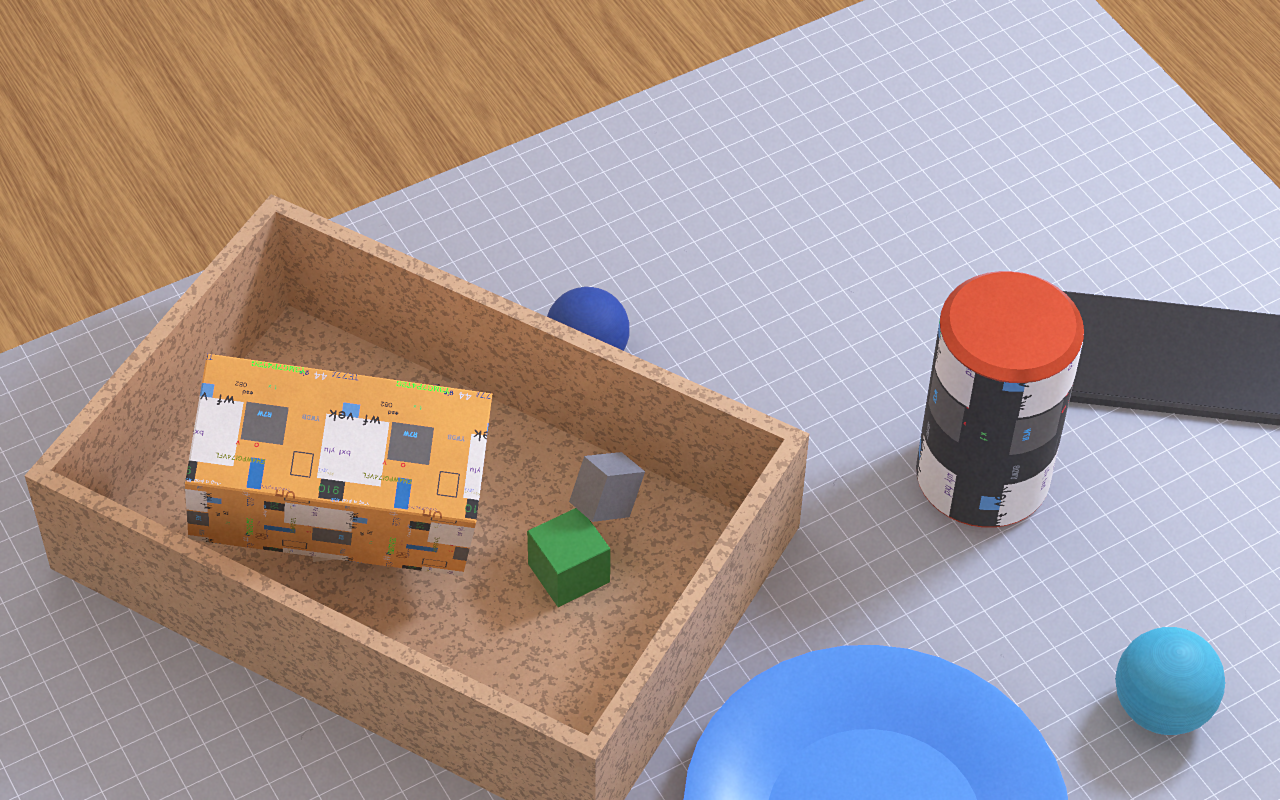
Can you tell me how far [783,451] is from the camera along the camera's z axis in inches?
48.75

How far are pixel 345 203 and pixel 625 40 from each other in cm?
31.3

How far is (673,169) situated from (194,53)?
106.3 cm

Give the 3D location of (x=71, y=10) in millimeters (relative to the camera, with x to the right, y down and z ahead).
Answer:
(-517, -354, 2438)

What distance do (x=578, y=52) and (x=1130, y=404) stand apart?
1154mm

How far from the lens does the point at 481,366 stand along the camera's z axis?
133.0 cm

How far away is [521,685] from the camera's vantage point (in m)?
1.24

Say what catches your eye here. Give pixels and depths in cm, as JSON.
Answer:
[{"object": "ball", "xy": [1170, 680], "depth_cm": 120.0}]

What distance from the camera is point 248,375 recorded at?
3.914ft

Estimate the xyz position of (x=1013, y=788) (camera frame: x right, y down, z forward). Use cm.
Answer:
(16.8, 17.4, 120.4)

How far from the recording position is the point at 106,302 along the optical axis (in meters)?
2.23

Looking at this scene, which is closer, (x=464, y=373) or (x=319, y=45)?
(x=464, y=373)

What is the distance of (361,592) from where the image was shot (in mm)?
1273

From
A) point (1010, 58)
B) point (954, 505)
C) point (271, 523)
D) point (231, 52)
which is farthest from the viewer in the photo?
point (231, 52)

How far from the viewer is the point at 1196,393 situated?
4.423ft

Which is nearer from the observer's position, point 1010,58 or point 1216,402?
point 1216,402

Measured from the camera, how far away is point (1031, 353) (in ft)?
3.99

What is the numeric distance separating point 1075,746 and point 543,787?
24.8 cm
